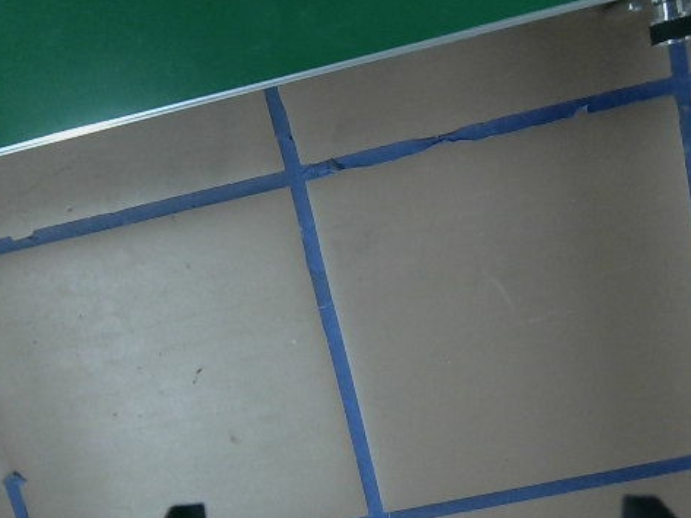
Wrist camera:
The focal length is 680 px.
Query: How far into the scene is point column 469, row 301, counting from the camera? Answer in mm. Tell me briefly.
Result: Somewhere near 433 millimetres.
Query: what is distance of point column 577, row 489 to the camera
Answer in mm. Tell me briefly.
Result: Somewhere near 450 millimetres.
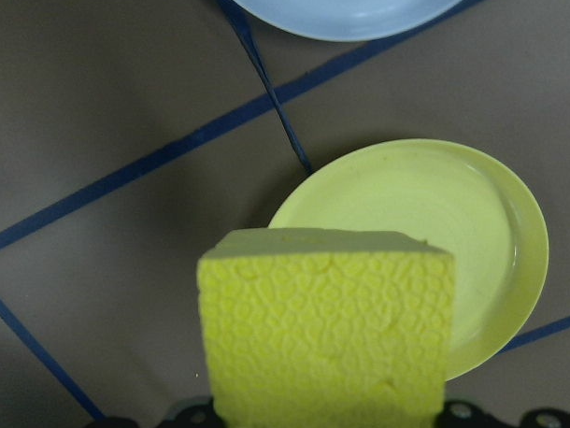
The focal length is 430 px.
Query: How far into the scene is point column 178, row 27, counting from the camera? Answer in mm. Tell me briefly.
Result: Somewhere near 241 millimetres.
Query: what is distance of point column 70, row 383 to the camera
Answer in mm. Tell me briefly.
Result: Somewhere near 342 millimetres.
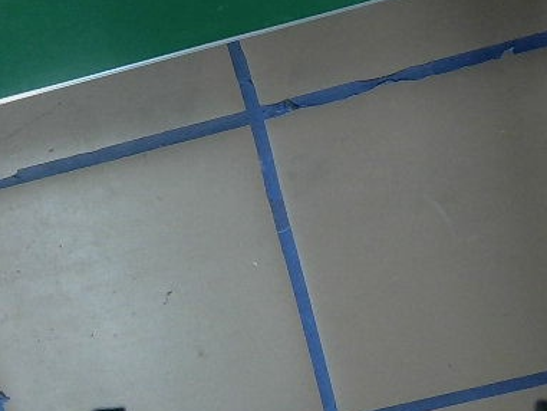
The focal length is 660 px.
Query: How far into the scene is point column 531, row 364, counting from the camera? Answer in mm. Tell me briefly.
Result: Somewhere near 495 millimetres.
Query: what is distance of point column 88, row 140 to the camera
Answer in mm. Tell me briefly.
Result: Somewhere near 472 millimetres.
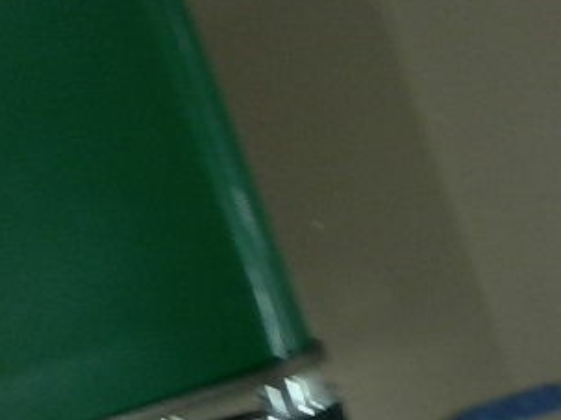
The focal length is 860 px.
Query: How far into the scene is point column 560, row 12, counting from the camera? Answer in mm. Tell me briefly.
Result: Somewhere near 278 millimetres.
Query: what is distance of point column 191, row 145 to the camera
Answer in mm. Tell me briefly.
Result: Somewhere near 243 millimetres.
